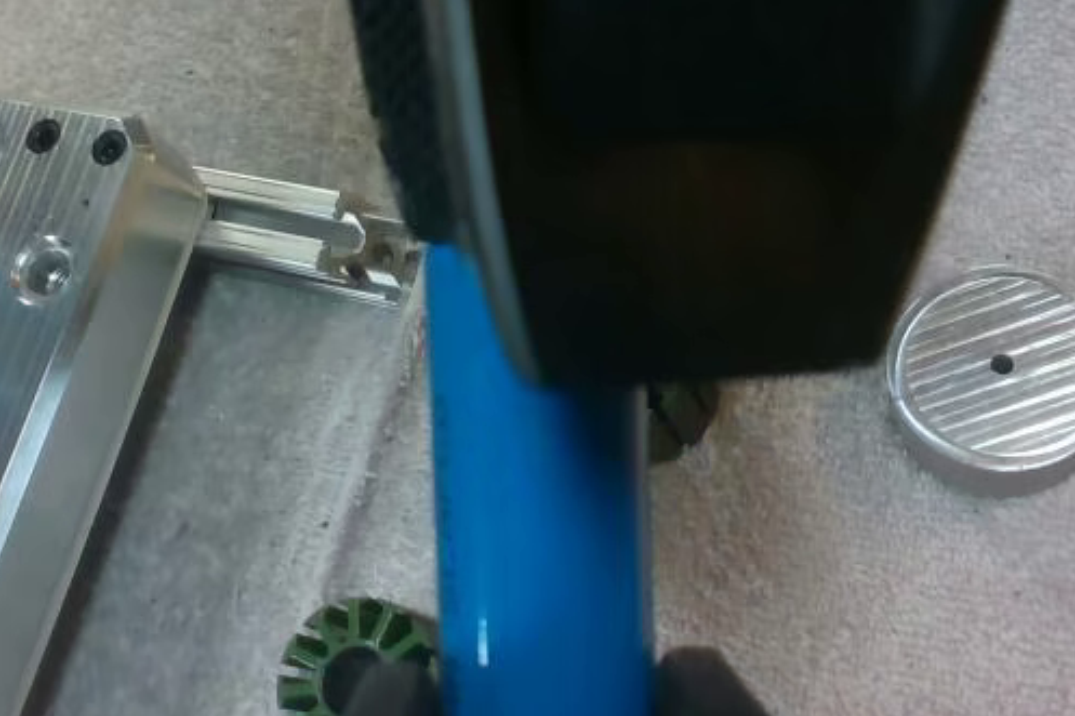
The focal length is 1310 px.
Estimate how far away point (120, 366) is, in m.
0.353
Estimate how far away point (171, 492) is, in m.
0.373
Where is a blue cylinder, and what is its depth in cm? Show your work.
Pixel: (543, 537)
Edges: (437, 547), (646, 539)
Span in the image = √((646 - 437)² + (547 - 539)²) = 209 px
Physical span ≈ 1.5 cm
Distance = focal length × physical span / span in the image = 1310 × 1.5 / 209 = 9.4 cm
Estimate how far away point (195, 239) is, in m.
0.371
